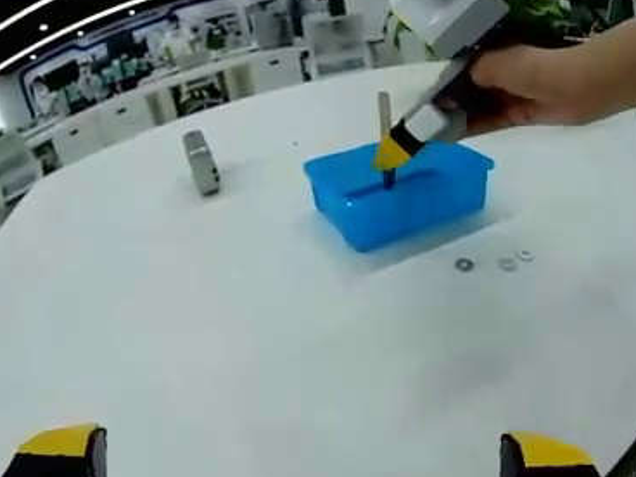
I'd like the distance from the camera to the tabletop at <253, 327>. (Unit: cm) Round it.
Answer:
27
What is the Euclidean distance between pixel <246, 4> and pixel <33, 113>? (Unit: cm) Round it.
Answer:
367
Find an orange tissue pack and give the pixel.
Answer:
Orange tissue pack not visible.
